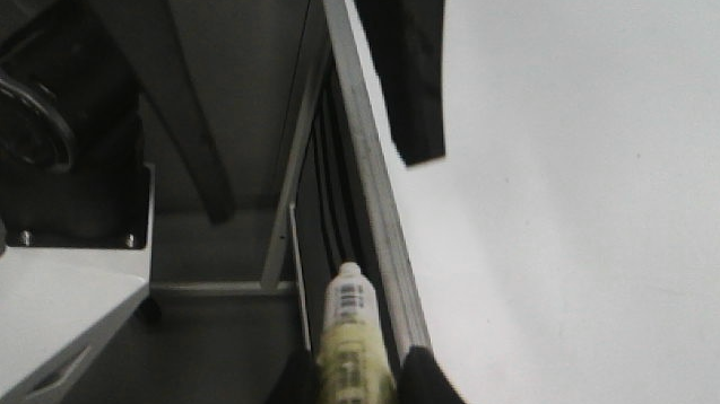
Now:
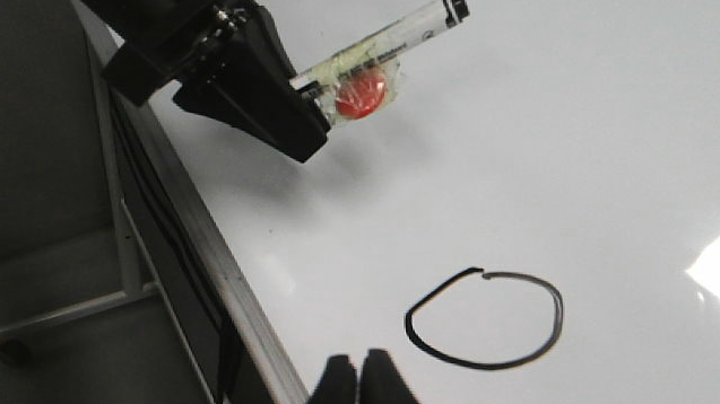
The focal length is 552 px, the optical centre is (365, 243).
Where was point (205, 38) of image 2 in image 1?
moved
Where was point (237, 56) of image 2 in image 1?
moved
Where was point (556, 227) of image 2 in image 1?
out of view
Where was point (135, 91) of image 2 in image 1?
moved
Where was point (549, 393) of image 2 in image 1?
out of view
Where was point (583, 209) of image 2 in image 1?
out of view
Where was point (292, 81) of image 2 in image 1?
moved
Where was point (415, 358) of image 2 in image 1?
out of view
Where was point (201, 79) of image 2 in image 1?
moved
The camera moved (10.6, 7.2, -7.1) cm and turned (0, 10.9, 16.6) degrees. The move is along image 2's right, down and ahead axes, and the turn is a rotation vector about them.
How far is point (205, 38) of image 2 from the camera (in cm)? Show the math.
Same point in image 1: it moved, so can't triangulate
Depth by eye ≈ 25.6 cm
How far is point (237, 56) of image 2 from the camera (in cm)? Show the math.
Same point in image 1: it moved, so can't triangulate
Depth by eye ≈ 26.3 cm
